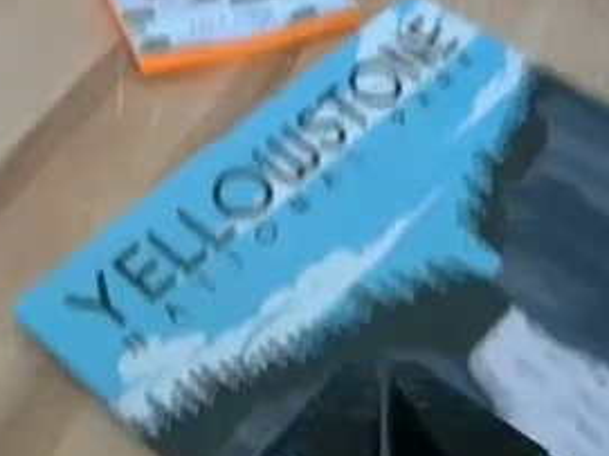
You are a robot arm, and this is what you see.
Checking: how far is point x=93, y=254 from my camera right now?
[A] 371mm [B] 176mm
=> [B]
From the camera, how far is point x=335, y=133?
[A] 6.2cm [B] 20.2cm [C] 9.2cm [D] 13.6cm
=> [B]
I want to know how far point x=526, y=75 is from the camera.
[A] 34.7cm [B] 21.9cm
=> [B]
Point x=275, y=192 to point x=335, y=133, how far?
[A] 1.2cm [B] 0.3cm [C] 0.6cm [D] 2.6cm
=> [D]
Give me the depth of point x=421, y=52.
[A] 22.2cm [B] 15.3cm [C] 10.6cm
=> [A]
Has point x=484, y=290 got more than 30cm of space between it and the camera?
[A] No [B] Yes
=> [A]
